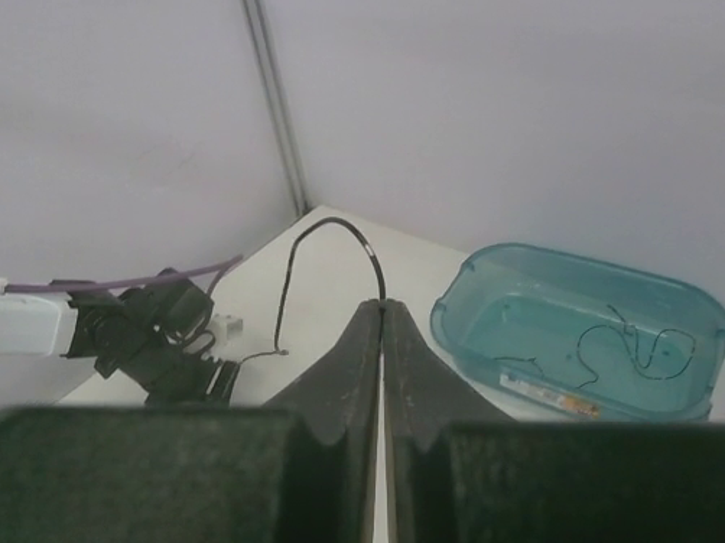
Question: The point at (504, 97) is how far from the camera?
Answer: 780 millimetres

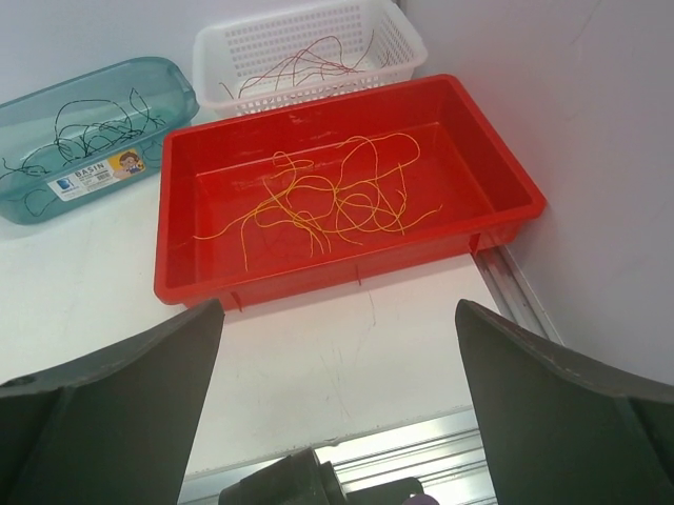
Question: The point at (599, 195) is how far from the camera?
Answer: 382 millimetres

